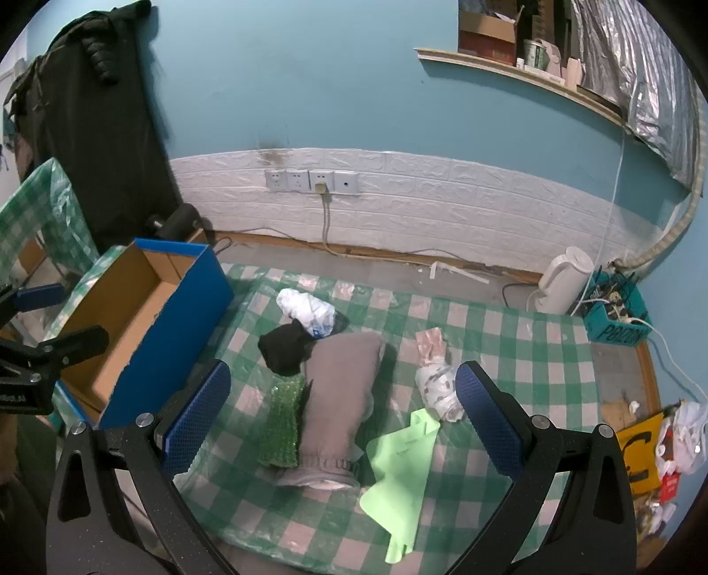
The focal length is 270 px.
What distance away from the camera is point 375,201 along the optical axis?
2.899 ft

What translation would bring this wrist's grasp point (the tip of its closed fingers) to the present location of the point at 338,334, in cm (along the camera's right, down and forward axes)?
(-0.6, 2.9, 24.0)

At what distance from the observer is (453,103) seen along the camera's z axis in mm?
576

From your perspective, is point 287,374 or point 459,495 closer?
point 459,495

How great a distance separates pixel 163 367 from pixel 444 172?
834 millimetres

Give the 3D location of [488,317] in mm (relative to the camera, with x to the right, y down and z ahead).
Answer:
(226, 48, 378)

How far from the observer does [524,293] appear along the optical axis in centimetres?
88.0

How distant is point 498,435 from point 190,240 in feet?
3.980

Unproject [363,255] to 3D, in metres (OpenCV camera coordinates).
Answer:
(0.079, -0.119, 1.049)

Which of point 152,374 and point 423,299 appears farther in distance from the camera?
point 423,299

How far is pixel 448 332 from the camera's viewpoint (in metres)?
0.376

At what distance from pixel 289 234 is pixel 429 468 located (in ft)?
3.247

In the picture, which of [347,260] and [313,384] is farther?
[347,260]

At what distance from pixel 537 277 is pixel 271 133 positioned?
1.113 metres

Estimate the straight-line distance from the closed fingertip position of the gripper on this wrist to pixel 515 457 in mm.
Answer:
90

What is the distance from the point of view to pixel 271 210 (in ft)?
3.359

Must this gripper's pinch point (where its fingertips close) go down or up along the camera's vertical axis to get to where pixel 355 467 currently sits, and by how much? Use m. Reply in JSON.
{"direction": "down", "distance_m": 0.173}

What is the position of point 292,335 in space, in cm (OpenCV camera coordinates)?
(-6.2, 6.1, 33.4)

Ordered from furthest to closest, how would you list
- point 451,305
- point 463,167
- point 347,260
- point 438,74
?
point 347,260
point 463,167
point 438,74
point 451,305

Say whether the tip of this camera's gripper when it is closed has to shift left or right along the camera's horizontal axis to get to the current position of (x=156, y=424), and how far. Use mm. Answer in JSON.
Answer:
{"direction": "left", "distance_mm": 58}

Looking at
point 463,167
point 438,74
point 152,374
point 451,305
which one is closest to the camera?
point 152,374

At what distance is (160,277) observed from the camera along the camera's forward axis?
19.06 inches

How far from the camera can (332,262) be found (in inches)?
40.96

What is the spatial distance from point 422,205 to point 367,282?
0.331m

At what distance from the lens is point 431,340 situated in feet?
1.093

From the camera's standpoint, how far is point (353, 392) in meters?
0.266

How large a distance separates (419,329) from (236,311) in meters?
0.284
